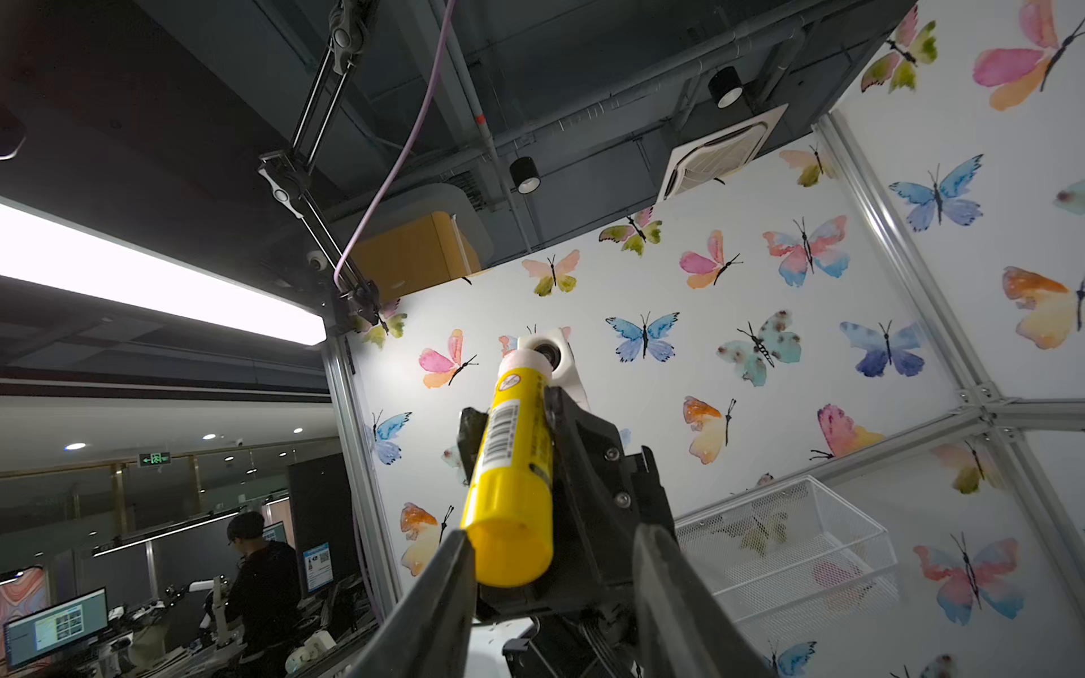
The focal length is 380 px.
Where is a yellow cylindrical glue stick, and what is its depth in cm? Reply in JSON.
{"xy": [506, 524], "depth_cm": 9.3}
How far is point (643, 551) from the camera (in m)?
0.083
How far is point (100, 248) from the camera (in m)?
0.375
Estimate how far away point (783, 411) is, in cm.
67.2
